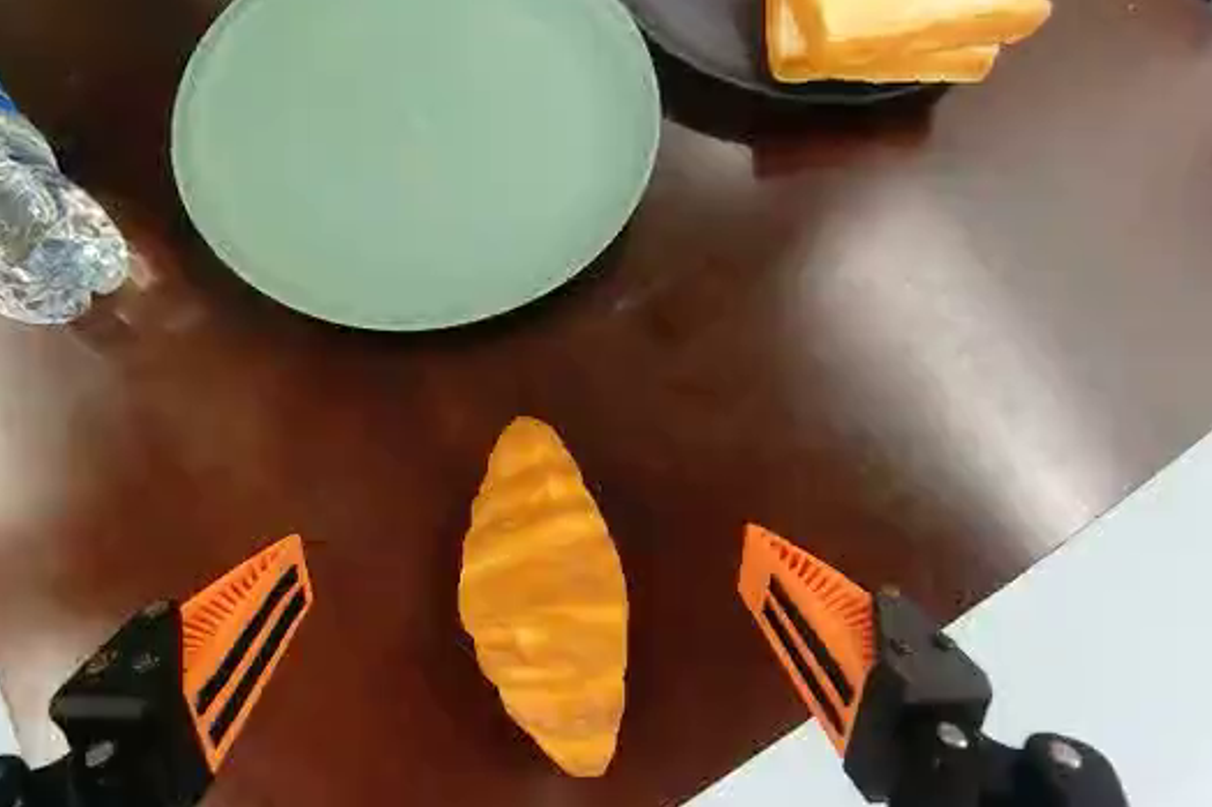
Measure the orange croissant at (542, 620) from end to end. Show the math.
Physical span ≈ 12.1 cm
Endpoints: (537, 743), (551, 432)
Span in pixels = √((551 - 537)² + (743 - 432)²) = 311 px
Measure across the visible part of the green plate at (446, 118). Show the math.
Physical span ≈ 25.3 cm
Endpoints: (178, 186), (652, 67)
Span in pixels = √((652 - 178)² + (186 - 67)²) = 489 px
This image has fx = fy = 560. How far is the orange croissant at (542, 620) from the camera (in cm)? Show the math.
Depth = focal length × physical span / span in pixels = 560 × 12.1 / 311 = 21.8 cm
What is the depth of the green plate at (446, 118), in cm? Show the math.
Depth = focal length × physical span / span in pixels = 560 × 25.3 / 489 = 29.0 cm
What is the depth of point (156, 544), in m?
0.255
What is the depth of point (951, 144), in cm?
30.2
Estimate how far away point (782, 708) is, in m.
0.237
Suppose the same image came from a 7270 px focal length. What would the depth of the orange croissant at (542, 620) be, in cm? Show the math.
Depth = focal length × physical span / span in pixels = 7270 × 12.1 / 311 = 282.9 cm
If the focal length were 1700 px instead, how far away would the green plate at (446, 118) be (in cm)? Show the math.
Depth = focal length × physical span / span in pixels = 1700 × 25.3 / 489 = 88.0 cm
